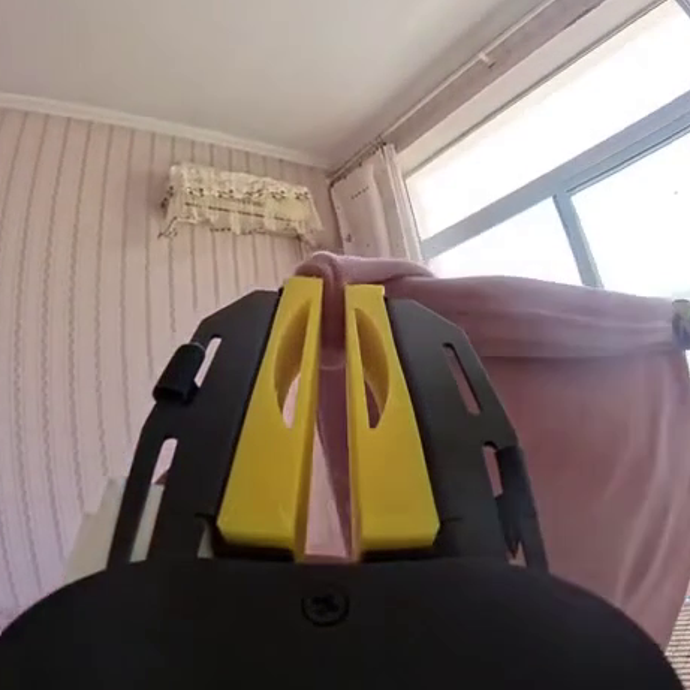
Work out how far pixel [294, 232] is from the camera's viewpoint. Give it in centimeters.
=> 291.0 cm
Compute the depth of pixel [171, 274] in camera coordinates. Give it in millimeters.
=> 2338 mm
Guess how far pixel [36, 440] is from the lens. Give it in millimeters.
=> 1723 mm
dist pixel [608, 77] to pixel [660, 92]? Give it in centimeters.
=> 36.0 cm
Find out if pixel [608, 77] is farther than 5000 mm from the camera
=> no
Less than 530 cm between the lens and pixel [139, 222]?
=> yes
